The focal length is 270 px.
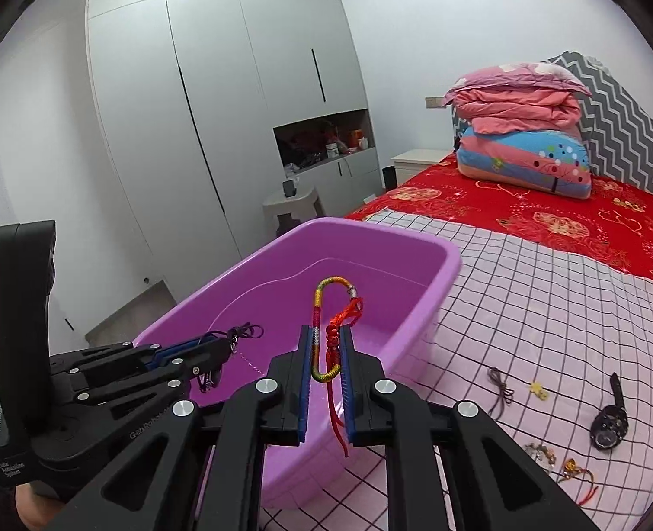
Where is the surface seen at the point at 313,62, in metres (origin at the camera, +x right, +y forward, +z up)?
(-0.093, 1.588, 1.545)

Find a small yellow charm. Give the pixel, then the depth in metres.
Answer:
(539, 390), 0.258 metres

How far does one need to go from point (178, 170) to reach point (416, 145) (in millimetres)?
1839

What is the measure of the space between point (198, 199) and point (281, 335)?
4.274 ft

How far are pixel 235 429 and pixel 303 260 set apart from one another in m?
0.37

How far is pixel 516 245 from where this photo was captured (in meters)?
0.55

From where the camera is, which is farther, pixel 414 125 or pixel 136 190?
pixel 414 125

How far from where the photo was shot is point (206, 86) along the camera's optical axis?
1.19m

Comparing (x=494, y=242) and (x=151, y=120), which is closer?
(x=494, y=242)

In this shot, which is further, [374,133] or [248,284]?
[374,133]

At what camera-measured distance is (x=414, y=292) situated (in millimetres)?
341

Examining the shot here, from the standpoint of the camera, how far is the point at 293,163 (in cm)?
192.4

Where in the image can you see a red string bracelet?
(576,470)

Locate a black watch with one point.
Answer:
(610, 420)

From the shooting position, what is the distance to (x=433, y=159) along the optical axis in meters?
1.64

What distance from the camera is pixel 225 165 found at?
4.754 feet

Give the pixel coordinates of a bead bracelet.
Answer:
(541, 452)

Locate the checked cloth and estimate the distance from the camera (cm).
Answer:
[539, 325], 35.0 cm

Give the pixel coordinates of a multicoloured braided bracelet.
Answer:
(323, 301)

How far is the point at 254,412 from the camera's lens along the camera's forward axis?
0.06 m

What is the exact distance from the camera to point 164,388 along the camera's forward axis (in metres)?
0.10

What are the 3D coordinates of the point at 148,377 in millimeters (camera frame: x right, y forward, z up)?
(-93, 106, -57)

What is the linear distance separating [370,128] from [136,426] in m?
2.56
